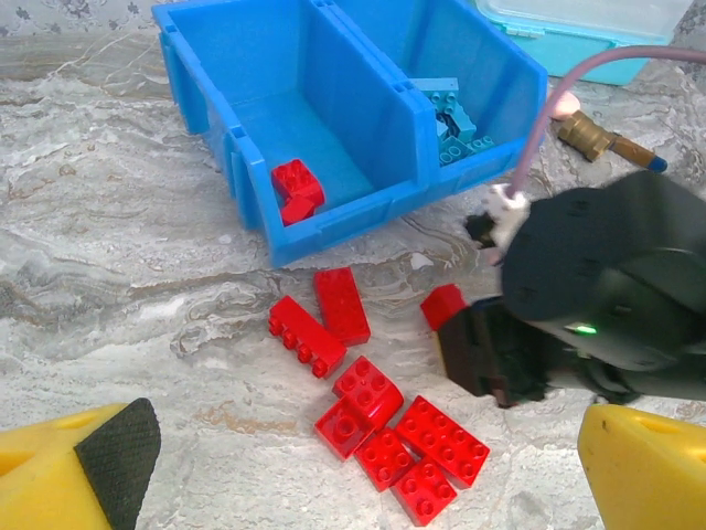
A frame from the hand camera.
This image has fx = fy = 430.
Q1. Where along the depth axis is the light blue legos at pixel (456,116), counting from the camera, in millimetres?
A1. 475 mm

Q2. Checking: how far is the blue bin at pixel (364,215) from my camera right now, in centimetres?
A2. 36.6 cm

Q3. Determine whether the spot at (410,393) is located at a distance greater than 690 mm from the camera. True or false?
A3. false

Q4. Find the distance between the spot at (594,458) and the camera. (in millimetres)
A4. 87 mm

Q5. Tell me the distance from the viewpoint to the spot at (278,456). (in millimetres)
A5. 302 mm

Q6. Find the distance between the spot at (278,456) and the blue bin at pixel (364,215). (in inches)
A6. 7.8 in

